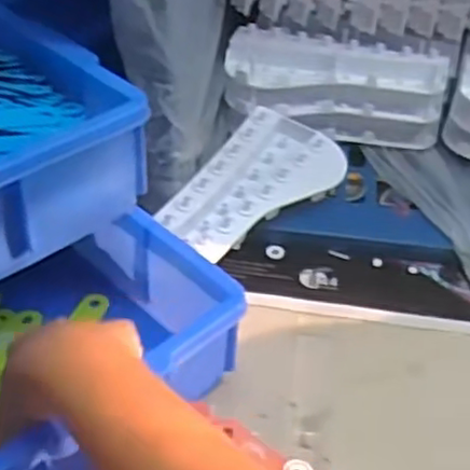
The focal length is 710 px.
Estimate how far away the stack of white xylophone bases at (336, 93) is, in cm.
76.1
